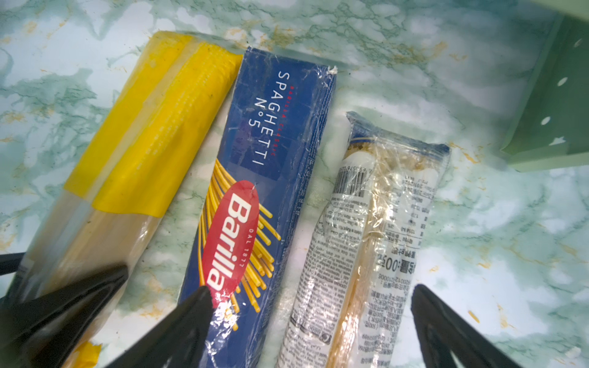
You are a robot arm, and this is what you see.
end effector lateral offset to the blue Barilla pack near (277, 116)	2.1 centimeters left
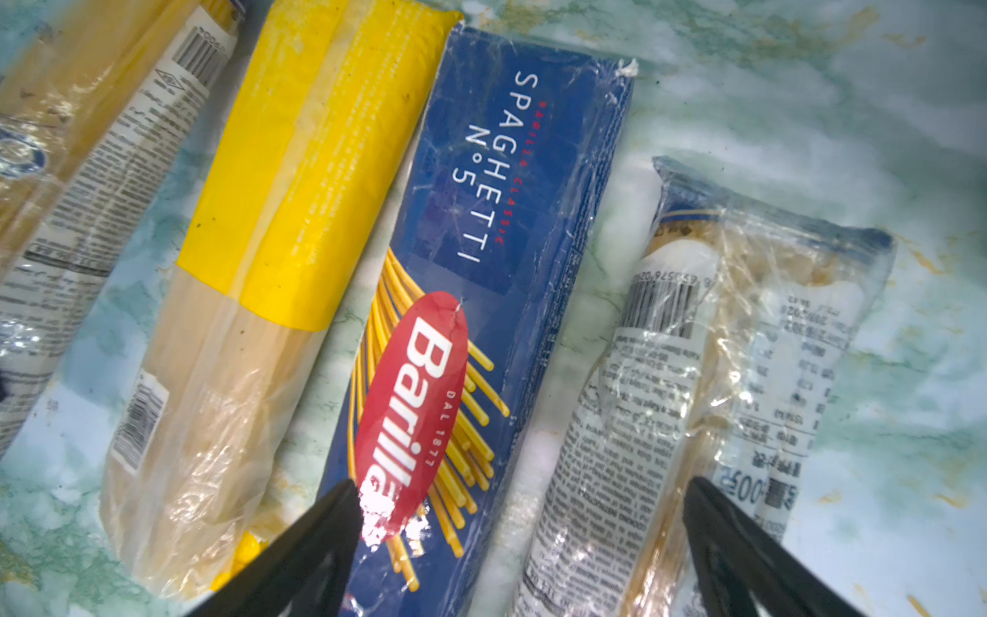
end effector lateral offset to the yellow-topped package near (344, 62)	7.2 centimeters left
